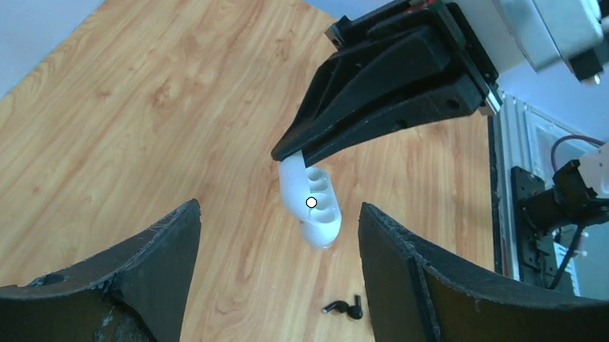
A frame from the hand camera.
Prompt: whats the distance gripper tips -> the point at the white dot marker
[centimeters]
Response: 8.4 cm

